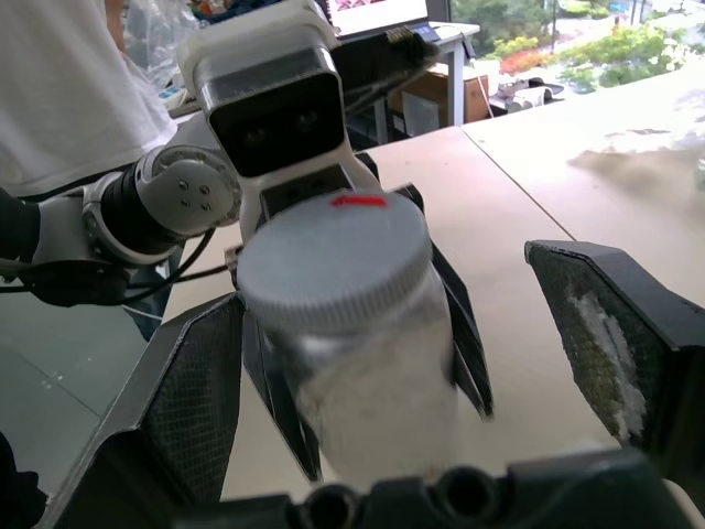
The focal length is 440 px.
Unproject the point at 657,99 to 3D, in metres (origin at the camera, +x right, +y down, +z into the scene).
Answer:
(0.431, -0.230, 0.602)

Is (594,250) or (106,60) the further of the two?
(106,60)

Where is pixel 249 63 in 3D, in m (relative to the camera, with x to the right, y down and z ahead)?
(-0.027, -0.056, 0.120)

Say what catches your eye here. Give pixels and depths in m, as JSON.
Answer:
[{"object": "white shirt", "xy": [65, 87], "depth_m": 0.823}, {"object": "lid", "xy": [334, 258], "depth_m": 0.095}]

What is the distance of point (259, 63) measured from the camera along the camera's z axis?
0.392ft

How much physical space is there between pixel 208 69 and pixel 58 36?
88.6cm

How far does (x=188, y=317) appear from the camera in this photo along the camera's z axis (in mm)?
79

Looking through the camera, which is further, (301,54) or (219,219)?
(219,219)

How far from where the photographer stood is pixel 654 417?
0.200 ft

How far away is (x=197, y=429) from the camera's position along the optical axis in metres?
0.070

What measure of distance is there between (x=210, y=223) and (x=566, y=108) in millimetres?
599

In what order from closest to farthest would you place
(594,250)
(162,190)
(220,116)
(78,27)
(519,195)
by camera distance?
(594,250) < (220,116) < (162,190) < (519,195) < (78,27)

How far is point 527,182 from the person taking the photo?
0.487 meters

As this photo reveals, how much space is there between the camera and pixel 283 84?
4.52 inches

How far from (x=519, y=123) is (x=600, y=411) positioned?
0.625 metres

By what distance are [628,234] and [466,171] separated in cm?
21.4

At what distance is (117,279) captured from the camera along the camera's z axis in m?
0.289

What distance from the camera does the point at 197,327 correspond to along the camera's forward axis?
0.078 metres
